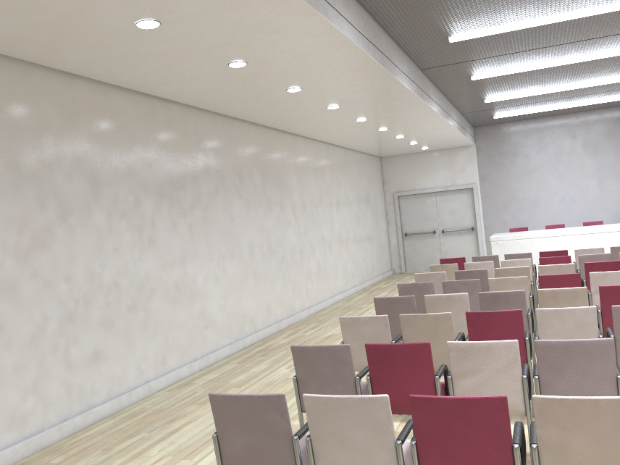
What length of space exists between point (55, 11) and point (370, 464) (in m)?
3.83

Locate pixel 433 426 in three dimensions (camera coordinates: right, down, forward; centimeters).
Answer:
(58, 92, 308)

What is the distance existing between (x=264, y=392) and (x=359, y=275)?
9.27m

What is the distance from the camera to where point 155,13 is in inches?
195

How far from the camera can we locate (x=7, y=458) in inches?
207

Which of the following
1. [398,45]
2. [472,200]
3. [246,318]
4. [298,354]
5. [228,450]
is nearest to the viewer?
[228,450]

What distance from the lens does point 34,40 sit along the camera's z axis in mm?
5258

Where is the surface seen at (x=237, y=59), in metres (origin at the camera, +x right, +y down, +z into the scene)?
(-0.74, -1.78, 6.56)

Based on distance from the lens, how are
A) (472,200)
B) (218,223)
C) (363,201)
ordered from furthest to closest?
(472,200)
(363,201)
(218,223)

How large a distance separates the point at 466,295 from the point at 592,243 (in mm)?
8684

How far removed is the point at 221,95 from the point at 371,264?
31.8 ft

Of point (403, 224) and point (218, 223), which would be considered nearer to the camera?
point (218, 223)

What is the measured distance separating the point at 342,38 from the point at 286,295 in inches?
239

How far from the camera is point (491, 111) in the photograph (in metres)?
15.5

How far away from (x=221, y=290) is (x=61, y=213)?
334cm

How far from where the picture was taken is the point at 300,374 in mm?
4669

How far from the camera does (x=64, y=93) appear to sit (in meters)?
6.36

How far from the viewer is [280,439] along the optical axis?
340 centimetres

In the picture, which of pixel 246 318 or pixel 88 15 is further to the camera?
pixel 246 318

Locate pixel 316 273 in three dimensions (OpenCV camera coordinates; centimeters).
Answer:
(14, 83, 1302)

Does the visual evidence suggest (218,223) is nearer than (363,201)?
Yes

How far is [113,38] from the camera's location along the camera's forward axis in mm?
5429

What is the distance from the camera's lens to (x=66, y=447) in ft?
18.5
